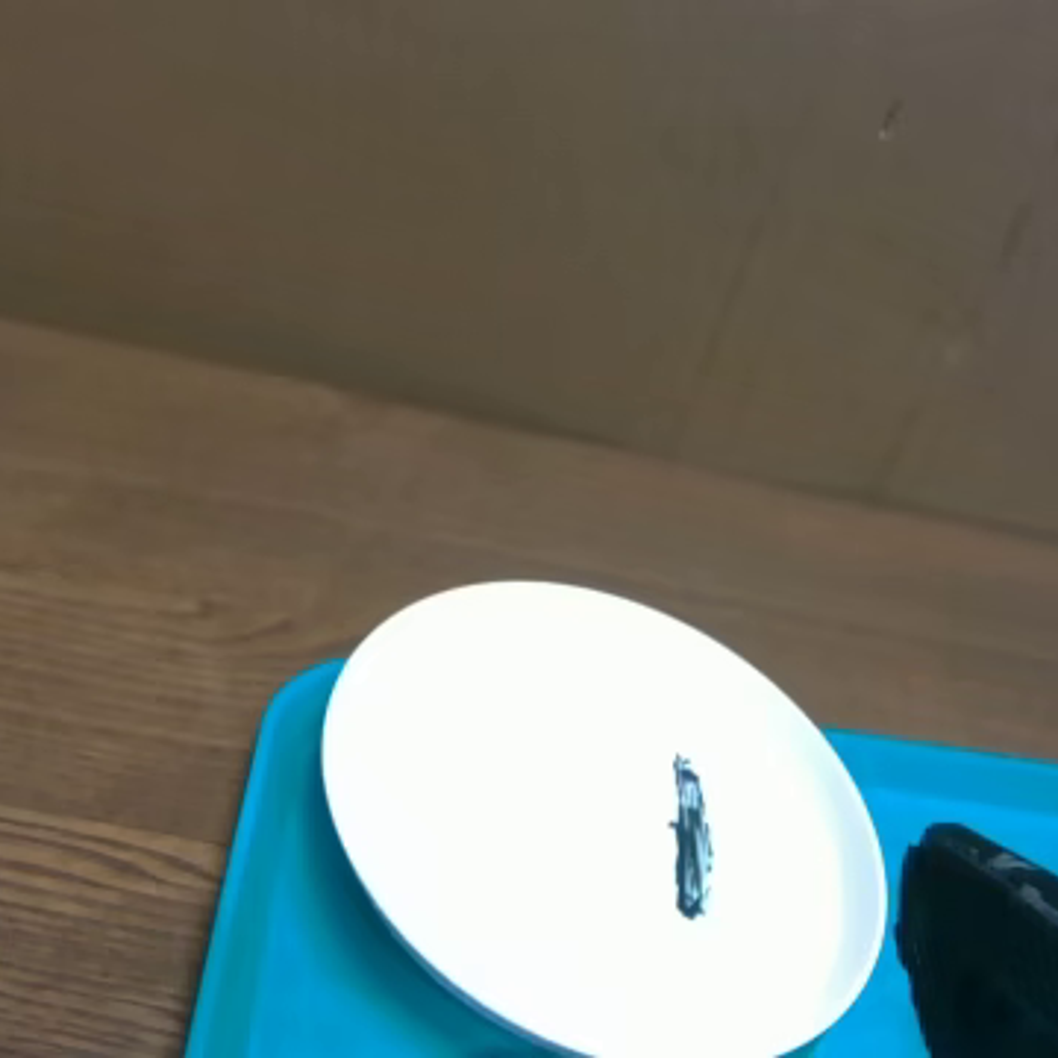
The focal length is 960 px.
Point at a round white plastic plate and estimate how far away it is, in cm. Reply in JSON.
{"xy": [527, 695], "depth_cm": 35.4}
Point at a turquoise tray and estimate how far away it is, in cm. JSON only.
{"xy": [315, 988], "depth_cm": 25.9}
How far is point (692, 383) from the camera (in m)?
0.602
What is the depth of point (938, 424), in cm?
60.7
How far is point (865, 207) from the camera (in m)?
0.537
